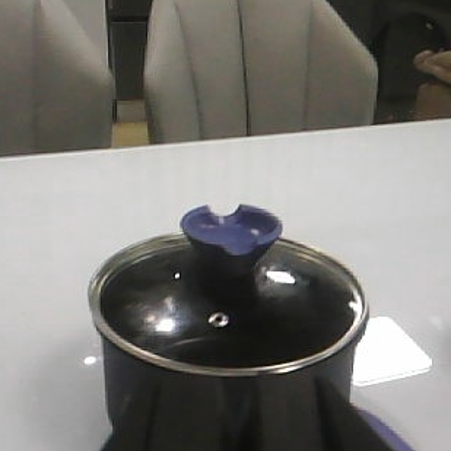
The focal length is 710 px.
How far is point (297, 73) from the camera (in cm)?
143.0
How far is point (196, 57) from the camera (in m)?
1.356
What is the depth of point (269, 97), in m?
1.440
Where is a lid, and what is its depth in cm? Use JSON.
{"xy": [221, 299], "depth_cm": 42.1}
